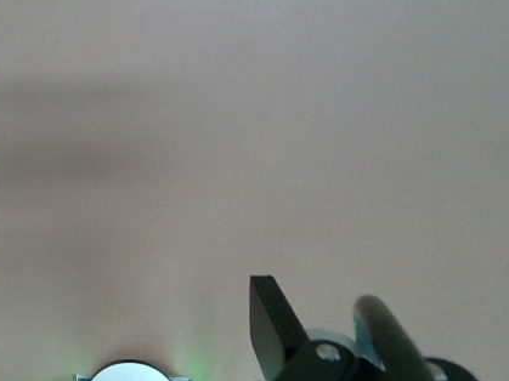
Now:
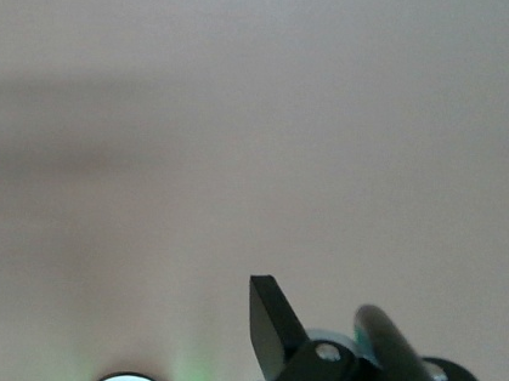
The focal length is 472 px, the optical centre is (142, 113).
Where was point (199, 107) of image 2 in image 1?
[198, 102]
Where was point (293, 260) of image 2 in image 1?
[291, 250]
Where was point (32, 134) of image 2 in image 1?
[36, 130]
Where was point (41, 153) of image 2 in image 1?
[46, 149]
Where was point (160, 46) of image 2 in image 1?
[160, 44]
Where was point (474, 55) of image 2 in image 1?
[463, 48]
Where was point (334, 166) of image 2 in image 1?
[330, 158]
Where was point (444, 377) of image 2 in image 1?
on the gripper
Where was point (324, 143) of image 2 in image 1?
[320, 136]
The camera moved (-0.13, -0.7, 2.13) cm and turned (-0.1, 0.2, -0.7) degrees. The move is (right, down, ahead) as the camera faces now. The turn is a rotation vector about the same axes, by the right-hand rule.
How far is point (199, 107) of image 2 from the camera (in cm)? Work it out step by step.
Same point in image 1: (198, 102)
Lens distortion: small
With the camera's turn undone = (198, 102) rotated by (0.1, -0.2, 0.7) degrees = (196, 102)
Parallax in y = 102 - 107 = -5 px, too small to triangulate
Estimated depth ≈ 62.6 cm
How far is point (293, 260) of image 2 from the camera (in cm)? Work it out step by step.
Same point in image 1: (291, 250)
Lens distortion: small
With the camera's turn undone = (291, 250) rotated by (0.1, -0.2, 0.7) degrees = (287, 251)
Parallax in y = 251 - 260 = -9 px, too small to triangulate
Estimated depth ≈ 66.6 cm
